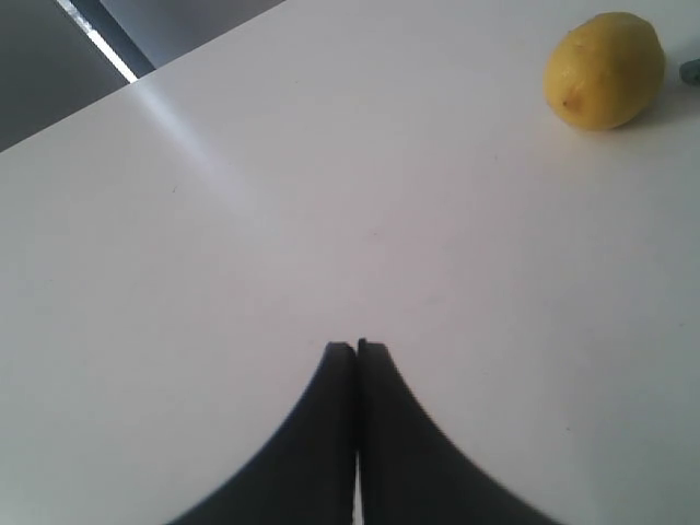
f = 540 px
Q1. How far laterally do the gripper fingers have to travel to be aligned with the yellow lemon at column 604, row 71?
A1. right: 12.4 cm

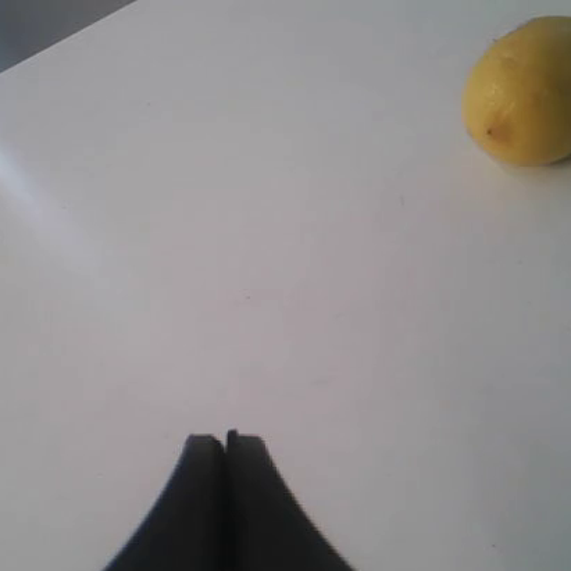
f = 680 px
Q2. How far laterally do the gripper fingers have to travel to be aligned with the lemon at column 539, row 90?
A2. right: 12.4 cm

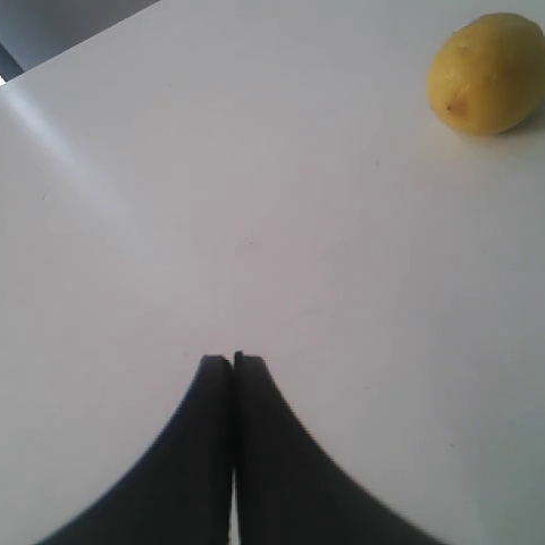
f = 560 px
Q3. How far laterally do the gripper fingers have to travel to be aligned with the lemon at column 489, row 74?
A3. right: 12.4 cm

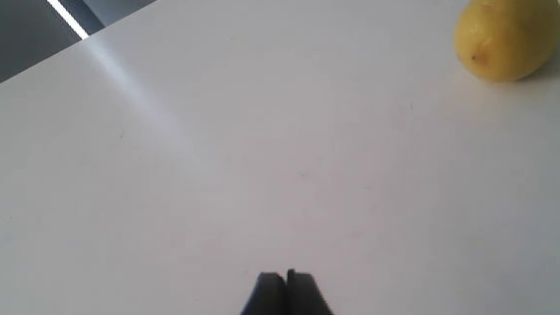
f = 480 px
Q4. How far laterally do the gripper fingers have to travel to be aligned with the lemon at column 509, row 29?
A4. right: 12.4 cm

